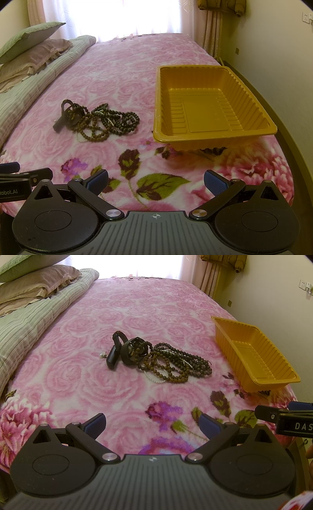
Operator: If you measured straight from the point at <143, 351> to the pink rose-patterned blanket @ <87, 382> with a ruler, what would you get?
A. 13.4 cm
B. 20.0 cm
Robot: A
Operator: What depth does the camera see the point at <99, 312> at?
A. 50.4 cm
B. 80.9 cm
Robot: A
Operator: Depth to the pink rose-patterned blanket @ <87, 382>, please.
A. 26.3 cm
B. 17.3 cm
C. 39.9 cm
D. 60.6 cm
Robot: A
